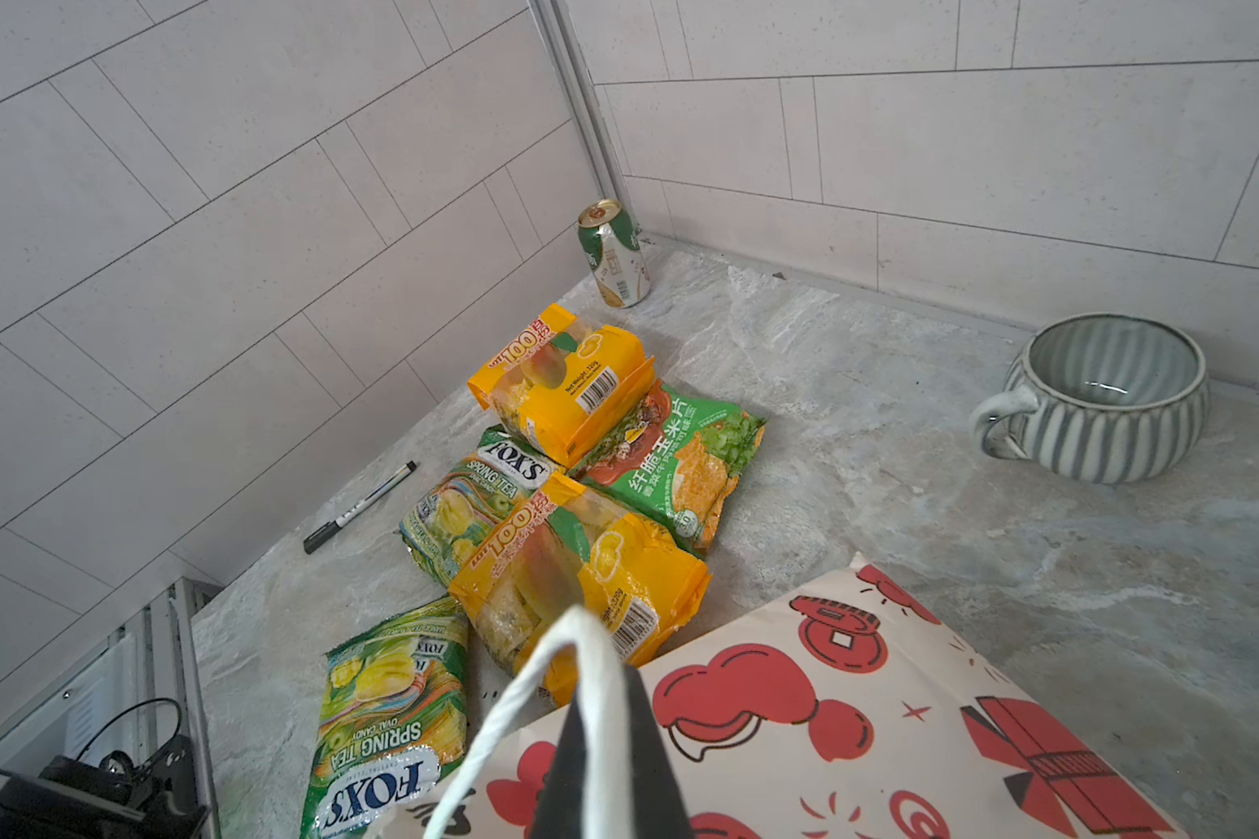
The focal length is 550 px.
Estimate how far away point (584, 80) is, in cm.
73.3
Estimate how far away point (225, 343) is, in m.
0.610
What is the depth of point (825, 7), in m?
0.457
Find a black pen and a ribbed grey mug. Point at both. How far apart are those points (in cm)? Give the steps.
Black pen: pixel (329, 528), depth ~ 60.9 cm
Ribbed grey mug: pixel (1099, 409), depth ~ 32.5 cm
Difference across the image ~ 61.7 cm
Depth difference = 60.9 - 32.5 = 28.4 cm
Distance = sqrt(difference across the image**2 + depth difference**2) = sqrt(61.7**2 + 28.4**2) = 67.9 cm
